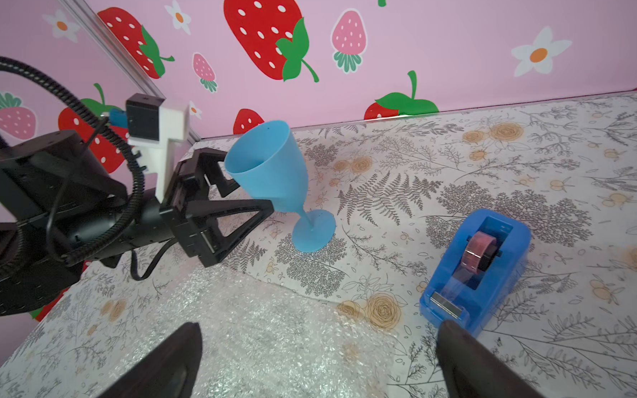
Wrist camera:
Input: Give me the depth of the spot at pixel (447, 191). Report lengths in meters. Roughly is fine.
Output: Around 0.34 m
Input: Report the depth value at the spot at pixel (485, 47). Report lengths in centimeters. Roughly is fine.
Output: Around 37 cm
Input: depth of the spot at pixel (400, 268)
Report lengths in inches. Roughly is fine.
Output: Around 12 in
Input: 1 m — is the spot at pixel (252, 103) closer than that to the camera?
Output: Yes
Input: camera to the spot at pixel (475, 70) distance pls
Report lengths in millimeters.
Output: Around 396 mm
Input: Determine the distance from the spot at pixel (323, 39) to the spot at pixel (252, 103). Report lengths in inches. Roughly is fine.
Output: Around 11 in
